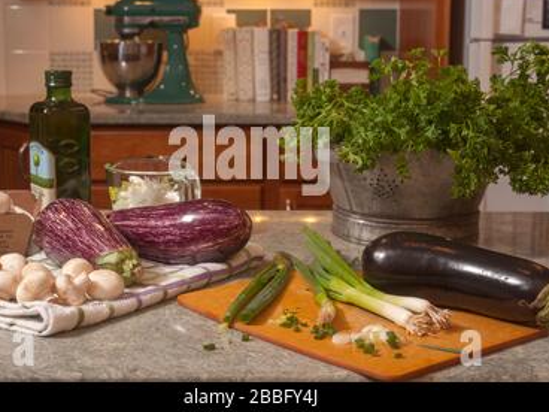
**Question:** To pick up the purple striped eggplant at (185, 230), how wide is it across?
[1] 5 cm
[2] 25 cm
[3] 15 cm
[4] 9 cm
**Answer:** 4

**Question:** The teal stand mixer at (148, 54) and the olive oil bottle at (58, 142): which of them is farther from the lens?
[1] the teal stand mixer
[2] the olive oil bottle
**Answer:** 1

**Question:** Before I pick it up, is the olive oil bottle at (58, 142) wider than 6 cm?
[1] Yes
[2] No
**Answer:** 1

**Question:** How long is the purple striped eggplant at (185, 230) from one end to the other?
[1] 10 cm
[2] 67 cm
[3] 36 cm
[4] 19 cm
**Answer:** 4

